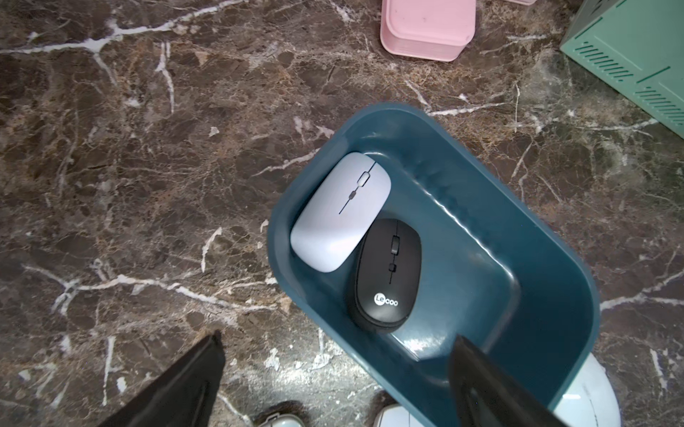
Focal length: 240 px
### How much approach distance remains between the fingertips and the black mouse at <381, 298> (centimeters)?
Something like 8.8 cm.

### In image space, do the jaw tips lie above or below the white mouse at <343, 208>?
In the image, the jaw tips are below the white mouse at <343, 208>.

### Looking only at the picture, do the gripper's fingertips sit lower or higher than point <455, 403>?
The gripper's fingertips are higher in the picture.

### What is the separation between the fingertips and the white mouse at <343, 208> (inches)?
It's 5.1 in.

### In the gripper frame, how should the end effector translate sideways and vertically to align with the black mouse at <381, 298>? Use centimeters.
Move 4.0 cm to the right and 6.5 cm down.

